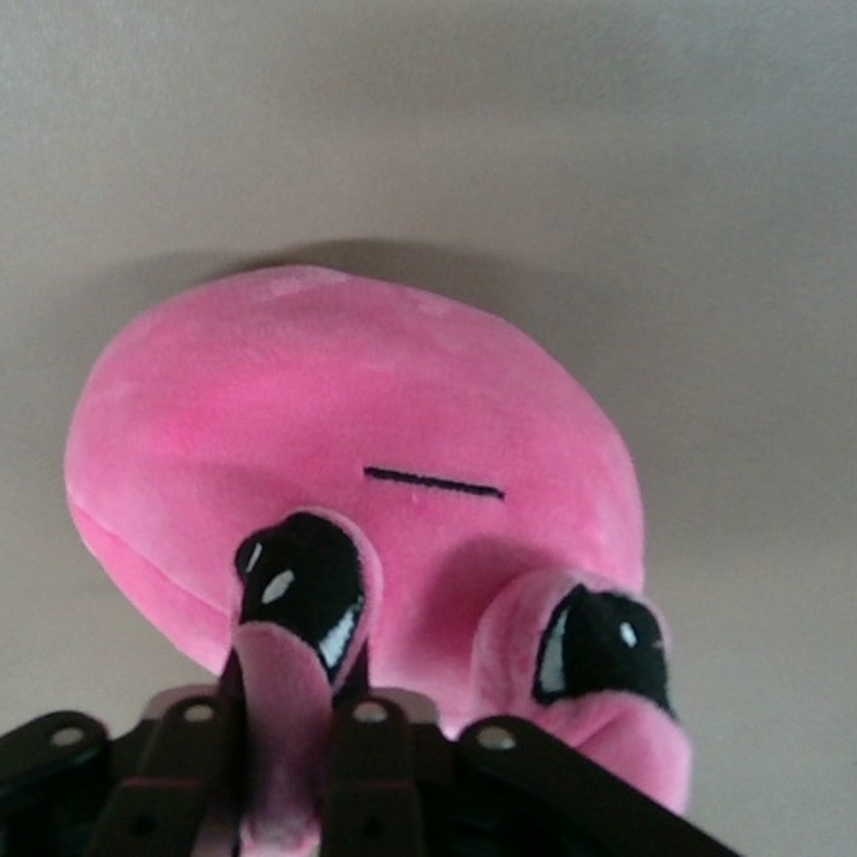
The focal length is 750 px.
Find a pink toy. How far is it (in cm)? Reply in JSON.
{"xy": [324, 463], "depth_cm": 18.2}
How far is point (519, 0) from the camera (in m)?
0.251
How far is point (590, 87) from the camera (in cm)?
26.4
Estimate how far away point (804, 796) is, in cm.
45.1
